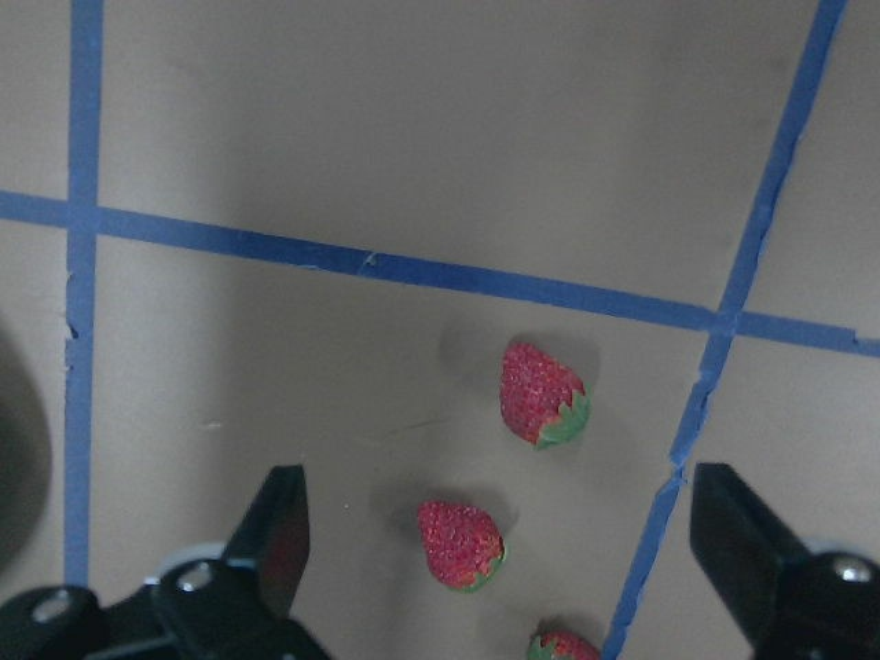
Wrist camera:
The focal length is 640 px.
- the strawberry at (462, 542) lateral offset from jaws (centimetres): left by 0.9
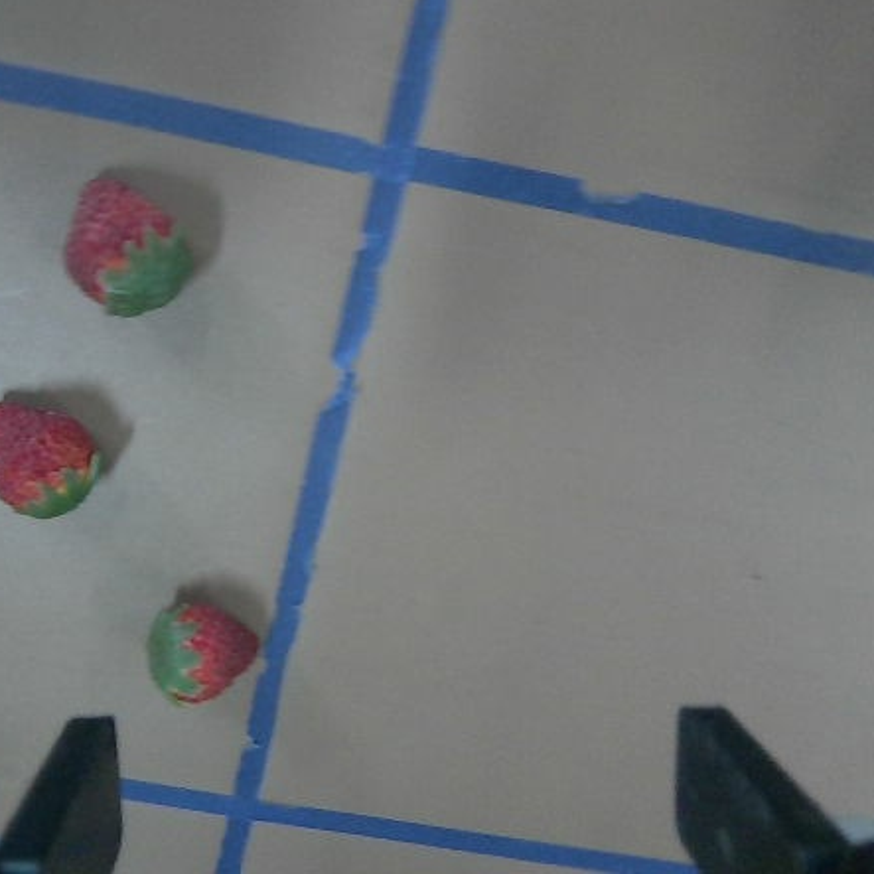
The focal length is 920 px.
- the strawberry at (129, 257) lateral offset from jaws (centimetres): left by 6.3
